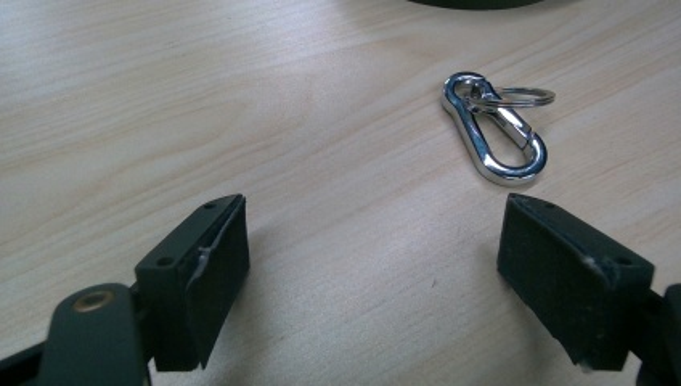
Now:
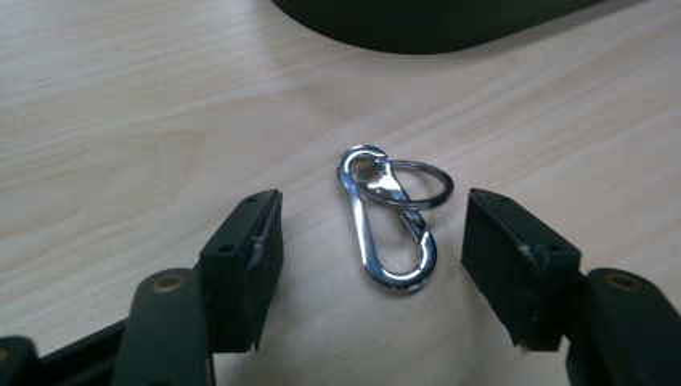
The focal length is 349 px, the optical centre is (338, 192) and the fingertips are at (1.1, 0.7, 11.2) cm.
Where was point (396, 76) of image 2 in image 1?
[474, 26]
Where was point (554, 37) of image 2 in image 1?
out of view
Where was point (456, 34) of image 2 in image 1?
out of view
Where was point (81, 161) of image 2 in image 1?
[216, 98]
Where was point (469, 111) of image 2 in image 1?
[546, 50]
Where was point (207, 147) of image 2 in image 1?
[322, 84]
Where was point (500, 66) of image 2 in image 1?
[565, 15]
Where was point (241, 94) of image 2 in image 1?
[341, 45]
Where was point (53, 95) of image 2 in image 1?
[183, 52]
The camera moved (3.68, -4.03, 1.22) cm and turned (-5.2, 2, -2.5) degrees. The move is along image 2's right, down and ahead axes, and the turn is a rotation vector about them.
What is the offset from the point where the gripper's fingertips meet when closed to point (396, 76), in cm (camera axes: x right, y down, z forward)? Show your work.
In image 1: (474, 26)
Lens distortion: small
Without the rotation = (474, 26) rotated by (5.2, -2, 2.5) degrees = (474, -6)
Parallax in y = -6 − 76 = -82 px
Pixels from centre = -6 − 192 = -198 px
Depth = (focal length × move down − pixels from centre × move ahead) / parallax = (349 × (-4.03) − (-198) × 1.22) / (-82) = (-1406.47 − (-241.56)) / (-82) = -1164.91 / (-82) = 14.2 cm
Right of the camera = (x − centre x) × depth / focal length = (396 − 338) × 14.2 / 349 = 2.4 cm
Down from the camera = (y − centre y) × depth / focal length = (76 − 192) × 14.2 / 349 = -4.7 cm
Offset = (right, down, depth) − fingertips = (2.4, -4.7, 14.2) − (1.1, 0.7, 11.2) = (1.3, -5.4, 3.0) cm
Between the fingers? no
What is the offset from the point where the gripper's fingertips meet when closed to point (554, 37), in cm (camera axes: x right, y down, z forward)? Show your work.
In image 1: out of view, so can't triangulate
Depth by eye ≈ 15.6 cm
Right of the camera ≈ 9.8 cm
Down from the camera ≈ -7.0 cm
Offset = (right, down, depth) − fingertips = (9.8, -7.0, 15.6) − (1.1, 0.7, 11.2) = (8.7, -7.7, 4.4) cm
Between the fingers? no
